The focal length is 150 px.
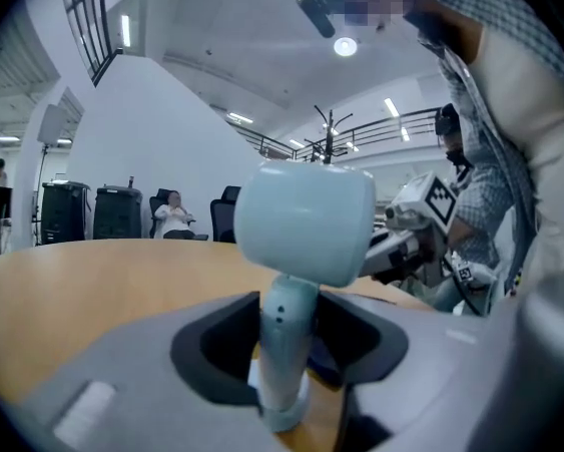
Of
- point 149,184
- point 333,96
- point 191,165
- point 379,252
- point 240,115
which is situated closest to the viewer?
point 379,252

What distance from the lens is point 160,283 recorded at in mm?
245

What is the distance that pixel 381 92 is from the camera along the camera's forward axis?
3033mm

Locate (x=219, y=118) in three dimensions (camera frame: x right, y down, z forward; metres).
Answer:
(-1.108, -1.901, 2.222)

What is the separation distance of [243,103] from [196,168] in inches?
176.78

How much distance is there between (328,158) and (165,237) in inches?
74.81

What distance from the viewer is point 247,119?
18.133 feet

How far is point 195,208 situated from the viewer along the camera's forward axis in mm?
2216

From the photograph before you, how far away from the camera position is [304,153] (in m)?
5.290

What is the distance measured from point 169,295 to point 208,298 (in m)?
0.070

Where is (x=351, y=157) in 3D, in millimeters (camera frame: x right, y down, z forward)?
(1719, -1688, 3356)

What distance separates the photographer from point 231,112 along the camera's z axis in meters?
5.128

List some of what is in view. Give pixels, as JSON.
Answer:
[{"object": "slim stem", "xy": [283, 365]}]

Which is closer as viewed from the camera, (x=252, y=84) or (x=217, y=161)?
(x=217, y=161)

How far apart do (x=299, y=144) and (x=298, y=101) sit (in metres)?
2.239

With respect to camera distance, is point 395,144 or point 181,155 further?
point 395,144

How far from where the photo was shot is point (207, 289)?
26.7 centimetres

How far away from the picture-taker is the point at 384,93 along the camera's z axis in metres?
3.023
